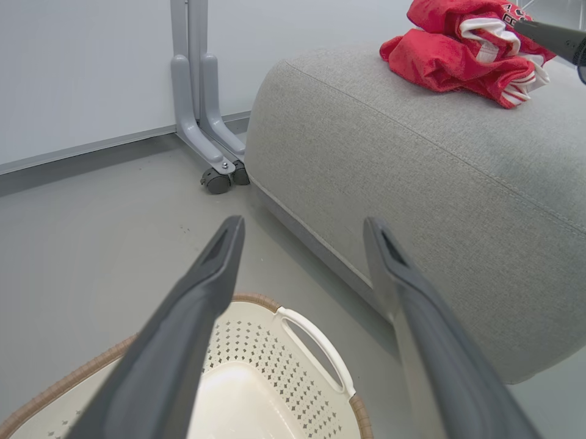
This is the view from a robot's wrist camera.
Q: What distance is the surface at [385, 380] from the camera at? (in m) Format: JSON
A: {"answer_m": 0.457}
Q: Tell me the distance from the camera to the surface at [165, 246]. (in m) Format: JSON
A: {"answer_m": 0.550}
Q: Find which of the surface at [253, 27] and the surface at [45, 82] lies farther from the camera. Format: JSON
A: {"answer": "surface at [253, 27]"}
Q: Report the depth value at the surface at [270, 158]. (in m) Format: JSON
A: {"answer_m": 0.490}
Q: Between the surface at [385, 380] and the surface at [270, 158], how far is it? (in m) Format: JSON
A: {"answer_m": 0.391}
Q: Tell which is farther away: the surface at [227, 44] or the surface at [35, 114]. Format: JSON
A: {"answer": "surface at [227, 44]"}
